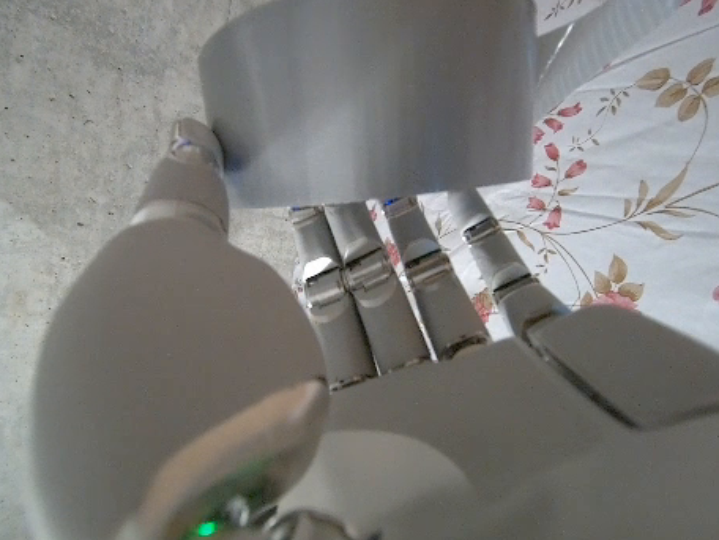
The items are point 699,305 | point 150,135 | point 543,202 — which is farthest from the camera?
point 150,135

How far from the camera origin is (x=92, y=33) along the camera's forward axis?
594mm

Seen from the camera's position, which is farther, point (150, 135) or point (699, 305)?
point (150, 135)

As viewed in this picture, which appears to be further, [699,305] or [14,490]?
[14,490]

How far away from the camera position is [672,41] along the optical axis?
38.4 cm

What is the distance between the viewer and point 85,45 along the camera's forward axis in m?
0.591

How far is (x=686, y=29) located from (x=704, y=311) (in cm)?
25.3

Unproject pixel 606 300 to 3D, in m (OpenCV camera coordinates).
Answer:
(0.266, 0.031, 0.407)

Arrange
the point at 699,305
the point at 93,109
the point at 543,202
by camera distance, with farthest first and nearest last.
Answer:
the point at 93,109 > the point at 543,202 > the point at 699,305

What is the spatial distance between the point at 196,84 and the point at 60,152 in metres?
0.293

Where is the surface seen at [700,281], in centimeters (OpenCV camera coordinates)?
(31.6, 1.1, 35.8)

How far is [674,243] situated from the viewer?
37.3cm

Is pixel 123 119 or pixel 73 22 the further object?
pixel 123 119

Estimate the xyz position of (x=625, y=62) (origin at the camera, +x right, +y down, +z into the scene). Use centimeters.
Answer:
(28.4, -20.6, 40.8)

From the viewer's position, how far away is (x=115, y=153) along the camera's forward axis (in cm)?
66.7

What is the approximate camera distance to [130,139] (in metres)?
0.678

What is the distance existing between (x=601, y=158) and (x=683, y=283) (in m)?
0.143

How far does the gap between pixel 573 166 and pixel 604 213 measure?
64mm

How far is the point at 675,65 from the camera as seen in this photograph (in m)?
0.381

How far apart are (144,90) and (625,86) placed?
0.782 meters

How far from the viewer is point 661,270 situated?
37.7cm

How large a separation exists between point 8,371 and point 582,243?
101.6 centimetres

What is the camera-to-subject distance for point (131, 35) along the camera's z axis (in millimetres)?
635
